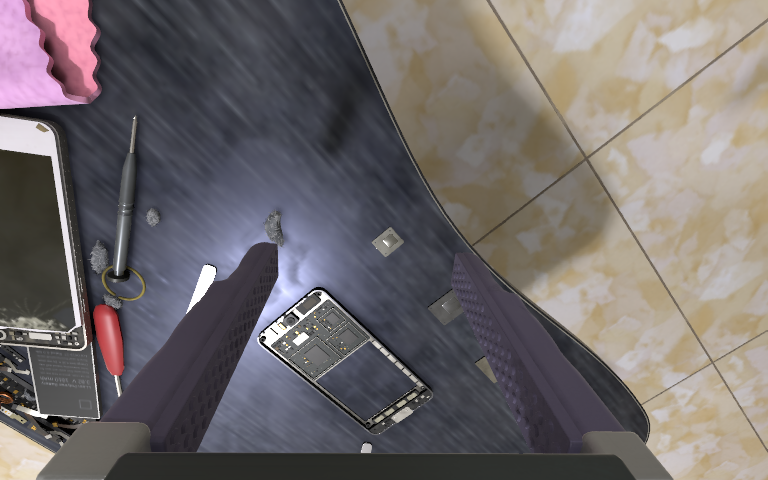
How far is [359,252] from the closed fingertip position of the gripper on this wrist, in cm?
8.1

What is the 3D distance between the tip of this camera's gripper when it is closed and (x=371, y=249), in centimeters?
8.1

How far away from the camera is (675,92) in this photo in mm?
492

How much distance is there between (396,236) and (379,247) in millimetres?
14

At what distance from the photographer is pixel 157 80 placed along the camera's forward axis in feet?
0.667

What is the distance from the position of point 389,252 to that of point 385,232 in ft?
0.049

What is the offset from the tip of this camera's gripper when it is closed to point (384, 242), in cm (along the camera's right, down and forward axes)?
(0.8, -1.0, 7.7)

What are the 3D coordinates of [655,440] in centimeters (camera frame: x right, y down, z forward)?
(56.1, 41.4, 74.2)

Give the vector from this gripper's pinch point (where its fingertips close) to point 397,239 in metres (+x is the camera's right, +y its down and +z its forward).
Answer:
(0.017, -0.012, 0.077)

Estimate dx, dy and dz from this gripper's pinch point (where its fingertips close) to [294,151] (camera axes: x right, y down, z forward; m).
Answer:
(-0.047, -0.066, 0.054)

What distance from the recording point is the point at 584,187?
53.5 centimetres

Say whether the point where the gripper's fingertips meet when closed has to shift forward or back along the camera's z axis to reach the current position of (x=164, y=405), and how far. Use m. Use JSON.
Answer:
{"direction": "back", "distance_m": 0.093}

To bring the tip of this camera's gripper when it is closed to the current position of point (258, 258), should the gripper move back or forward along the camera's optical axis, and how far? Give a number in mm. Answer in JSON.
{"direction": "back", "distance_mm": 24}

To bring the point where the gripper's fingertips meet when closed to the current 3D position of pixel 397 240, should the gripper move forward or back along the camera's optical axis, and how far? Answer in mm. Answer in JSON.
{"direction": "forward", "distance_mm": 78}

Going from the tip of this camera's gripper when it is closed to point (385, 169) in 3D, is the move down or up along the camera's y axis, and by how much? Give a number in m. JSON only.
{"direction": "up", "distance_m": 0.056}

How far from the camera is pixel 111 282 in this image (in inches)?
9.69

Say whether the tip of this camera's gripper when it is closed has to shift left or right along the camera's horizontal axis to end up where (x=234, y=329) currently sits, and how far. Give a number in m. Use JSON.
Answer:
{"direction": "left", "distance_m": 0.037}

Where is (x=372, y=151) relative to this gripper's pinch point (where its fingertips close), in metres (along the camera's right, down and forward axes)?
(0.001, -0.066, 0.056)

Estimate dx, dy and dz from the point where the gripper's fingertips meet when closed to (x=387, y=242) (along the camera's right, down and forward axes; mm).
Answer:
(10, -10, 78)

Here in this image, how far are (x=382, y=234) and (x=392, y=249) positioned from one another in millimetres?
13
